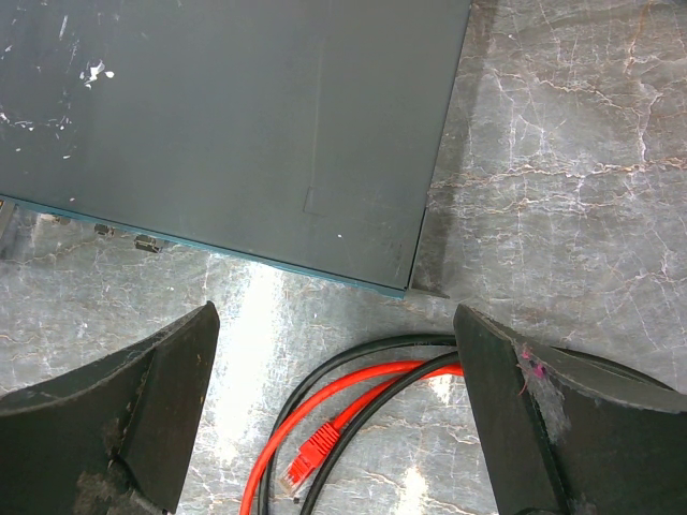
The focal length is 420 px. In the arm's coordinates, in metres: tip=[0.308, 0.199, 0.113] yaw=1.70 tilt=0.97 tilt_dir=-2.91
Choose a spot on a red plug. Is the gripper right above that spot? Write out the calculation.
Red plug: pixel (316, 450)
Going straight down, the gripper lands at: (362, 309)
Error right in the image ≈ -0.025 m
Error up in the image ≈ -0.076 m
Image right, in the arm's axes = (cos(yaw), sin(yaw)) = (cos(1.70), sin(1.70)) = (-0.129, 0.992)
Image up, in the arm's axes = (-sin(yaw), cos(yaw)) = (-0.992, -0.129)
Move = error right × image right + error up × image up = -0.025 × (-0.129, 0.992) + (-0.076) × (-0.992, -0.129) = (0.079, -0.015) m
Goal = tip + move = (0.308, 0.199) + (0.079, -0.015) = (0.387, 0.184) m
Length of the move = √(0.079² + (-0.015)²) = 0.080 m
Lined up (within 0.02 m)? 0.080 ≥ 0.02, so no
